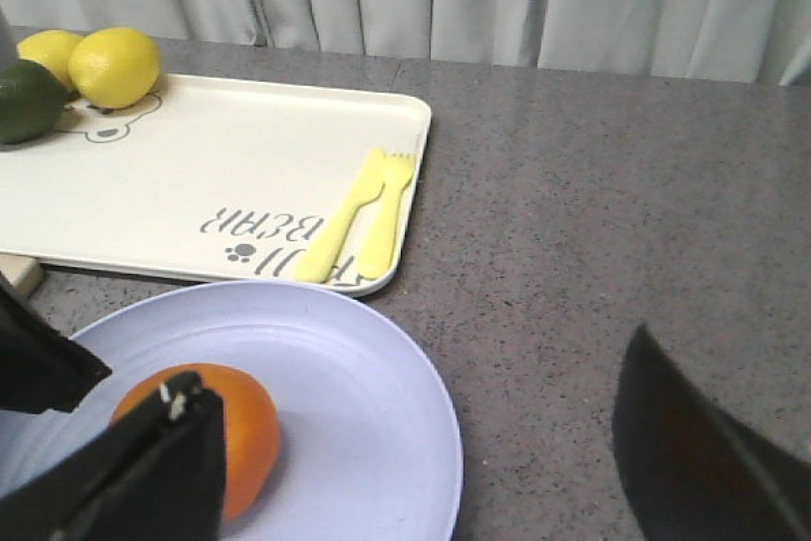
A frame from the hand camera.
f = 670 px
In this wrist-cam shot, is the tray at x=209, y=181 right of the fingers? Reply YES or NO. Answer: NO
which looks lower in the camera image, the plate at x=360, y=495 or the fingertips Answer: the plate at x=360, y=495
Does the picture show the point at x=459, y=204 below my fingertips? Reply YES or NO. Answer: NO
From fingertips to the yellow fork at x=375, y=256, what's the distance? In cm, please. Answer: approximately 33.1 centimeters
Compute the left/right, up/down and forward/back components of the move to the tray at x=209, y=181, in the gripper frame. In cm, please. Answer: 15.3 centimeters left, then 7.5 centimeters down, then 40.0 centimeters forward
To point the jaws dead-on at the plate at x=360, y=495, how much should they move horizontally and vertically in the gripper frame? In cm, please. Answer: 2.3 centimeters left, then 15.8 centimeters down
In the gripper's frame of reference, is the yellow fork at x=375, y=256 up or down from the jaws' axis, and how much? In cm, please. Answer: 10.2 centimeters down
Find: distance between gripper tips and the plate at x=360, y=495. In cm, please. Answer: approximately 22.4 centimeters
